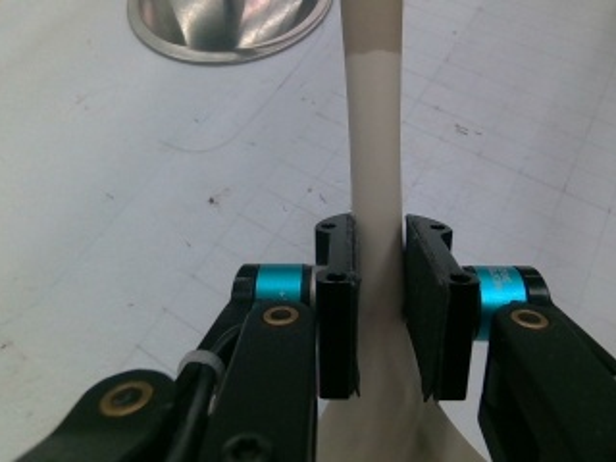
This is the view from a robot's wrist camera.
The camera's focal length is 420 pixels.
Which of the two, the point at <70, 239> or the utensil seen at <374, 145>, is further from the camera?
The point at <70, 239>
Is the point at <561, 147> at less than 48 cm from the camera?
Yes
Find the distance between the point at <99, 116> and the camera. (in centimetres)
26.4 cm
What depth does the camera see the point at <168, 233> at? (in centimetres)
22.3 cm
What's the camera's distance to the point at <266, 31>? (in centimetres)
28.1 cm
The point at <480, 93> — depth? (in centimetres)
24.8 cm
